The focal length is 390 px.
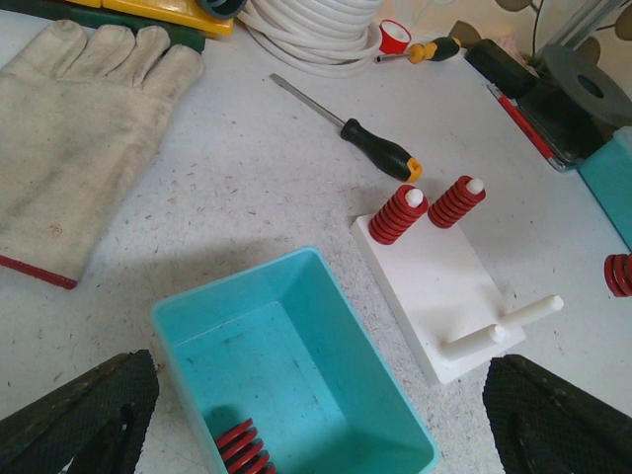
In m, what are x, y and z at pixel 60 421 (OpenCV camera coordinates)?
(-0.044, 0.030, 0.063)

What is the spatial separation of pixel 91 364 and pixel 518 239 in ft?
1.467

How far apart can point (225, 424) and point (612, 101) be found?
0.752 metres

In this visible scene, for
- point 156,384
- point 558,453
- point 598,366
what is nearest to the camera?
point 558,453

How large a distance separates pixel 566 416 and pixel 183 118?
368mm

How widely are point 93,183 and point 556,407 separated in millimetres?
295

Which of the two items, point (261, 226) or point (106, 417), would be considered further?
point (261, 226)

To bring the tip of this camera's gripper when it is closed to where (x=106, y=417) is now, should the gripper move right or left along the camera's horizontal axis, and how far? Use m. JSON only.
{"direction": "left", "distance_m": 0.044}

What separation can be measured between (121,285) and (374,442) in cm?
20.1

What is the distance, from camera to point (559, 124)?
0.634m

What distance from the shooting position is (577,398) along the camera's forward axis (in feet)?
0.229

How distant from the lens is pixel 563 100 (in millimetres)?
679

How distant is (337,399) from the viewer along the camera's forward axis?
275 millimetres

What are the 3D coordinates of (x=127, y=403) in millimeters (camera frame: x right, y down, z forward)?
(-42, 35, 83)

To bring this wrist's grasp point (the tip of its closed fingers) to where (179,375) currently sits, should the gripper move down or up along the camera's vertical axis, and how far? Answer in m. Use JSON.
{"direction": "down", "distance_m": 0.032}

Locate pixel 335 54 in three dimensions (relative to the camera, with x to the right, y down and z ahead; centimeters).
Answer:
(1.5, -22.3, 45.8)

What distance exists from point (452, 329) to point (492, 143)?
0.329m

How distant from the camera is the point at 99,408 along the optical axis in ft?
0.241

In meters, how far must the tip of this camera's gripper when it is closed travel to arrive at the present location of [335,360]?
0.176

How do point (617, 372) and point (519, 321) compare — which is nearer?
point (519, 321)

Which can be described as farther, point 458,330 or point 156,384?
point 458,330

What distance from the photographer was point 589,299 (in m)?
0.454

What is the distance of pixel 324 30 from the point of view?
0.435 metres

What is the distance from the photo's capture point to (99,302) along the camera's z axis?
252mm

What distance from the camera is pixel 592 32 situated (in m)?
0.712

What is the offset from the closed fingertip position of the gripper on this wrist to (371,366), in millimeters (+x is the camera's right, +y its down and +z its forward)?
(30, 43, 141)

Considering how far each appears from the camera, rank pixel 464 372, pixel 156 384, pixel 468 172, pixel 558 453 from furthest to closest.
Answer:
pixel 468 172 > pixel 464 372 > pixel 156 384 > pixel 558 453
